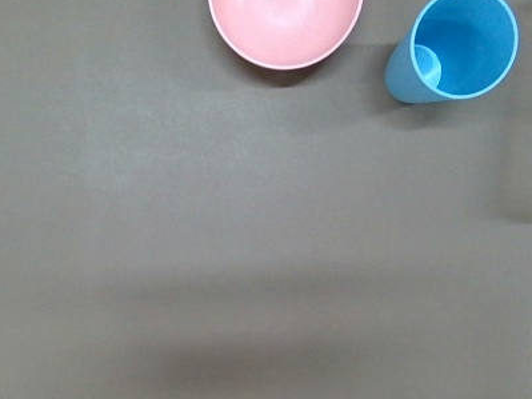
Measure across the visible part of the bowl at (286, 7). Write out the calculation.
Physical size ≈ 13.0 cm
Opposite edges: (210, 10), (360, 10)
Size in pixels = 360 − 210 = 150 px
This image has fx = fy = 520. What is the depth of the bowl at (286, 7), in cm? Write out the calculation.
Depth = focal length × physical size ÷ size in pixels = 520 × 13.0 ÷ 150 = 45.1 cm
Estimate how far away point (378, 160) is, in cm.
51.4
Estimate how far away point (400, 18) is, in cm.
49.3
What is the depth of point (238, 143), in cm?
51.5
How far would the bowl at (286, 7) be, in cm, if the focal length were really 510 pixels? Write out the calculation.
Depth = focal length × physical size ÷ size in pixels = 510 × 13.0 ÷ 150 = 44.2 cm
